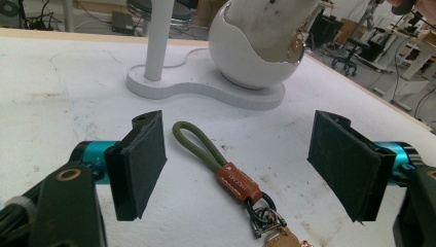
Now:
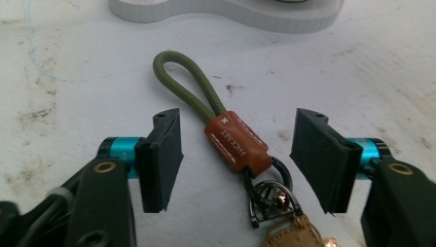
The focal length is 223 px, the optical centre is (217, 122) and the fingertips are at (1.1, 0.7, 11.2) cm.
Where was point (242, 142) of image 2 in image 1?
[242, 181]
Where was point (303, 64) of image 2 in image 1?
[267, 131]
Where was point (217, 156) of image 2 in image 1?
[226, 193]
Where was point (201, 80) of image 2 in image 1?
[207, 142]
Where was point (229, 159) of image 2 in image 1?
[236, 193]
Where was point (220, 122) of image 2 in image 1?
[226, 170]
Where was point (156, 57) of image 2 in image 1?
[174, 125]
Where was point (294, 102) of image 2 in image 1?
[267, 157]
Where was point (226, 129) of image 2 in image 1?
[231, 173]
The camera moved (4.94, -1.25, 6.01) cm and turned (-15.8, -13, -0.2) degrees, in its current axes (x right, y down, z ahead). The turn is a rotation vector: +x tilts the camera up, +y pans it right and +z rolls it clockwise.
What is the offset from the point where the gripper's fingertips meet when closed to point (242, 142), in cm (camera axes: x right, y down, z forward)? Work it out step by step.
Match in image 1: (242, 181)
Lens distortion: small
Corrected for the turn = (242, 181) rotated by (15.8, 13, 0.2) degrees = (294, 119)
Shift in x = 294 - 242 = 52 px
Pixels from centre = 294 - 217 = 77 px
Depth = (focal length * move right - pixels from centre * move ahead) / shift = (223 * 4.94 - 77 * 6.01) / 52 = (1101.62 - 462.77) / 52 = 638.85 / 52 = 12.3 cm
Right of the camera = (x - centre x) * depth / focal length = (242 - 217) * 12.3 / 223 = 1.4 cm
Down from the camera = (y - centre y) * depth / focal length = (142 - 122) * 12.3 / 223 = 1.1 cm
From the fingertips = (right, down, depth) - fingertips = (1.4, 1.1, 12.3) - (1.1, 0.7, 11.2) = (0.3, 0.4, 1.1) cm
Is that point where the fingertips would close? maybe
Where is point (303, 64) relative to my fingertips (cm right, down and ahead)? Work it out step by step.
Match in image 1: (267, 131)
Lens distortion: small
Corrected for the turn = (267, 131) rotated by (15.8, 13, 0.2) degrees = (327, 67)
Shift in x = 327 - 303 = 24 px
Pixels from centre = 327 - 217 = 110 px
Depth = (focal length * move right - pixels from centre * move ahead) / shift = (223 * 4.94 - 110 * 6.01) / 24 = (1101.62 - 661.1) / 24 = 440.52 / 24 = 18.4 cm
Right of the camera = (x - centre x) * depth / focal length = (303 - 217) * 18.4 / 223 = 7.1 cm
Down from the camera = (y - centre y) * depth / focal length = (64 - 122) * 18.4 / 223 = -4.8 cm
From the fingertips = (right, down, depth) - fingertips = (7.1, -4.8, 18.4) - (1.1, 0.7, 11.2) = (6.0, -5.5, 7.2) cm
Is that point where the fingertips would close? no
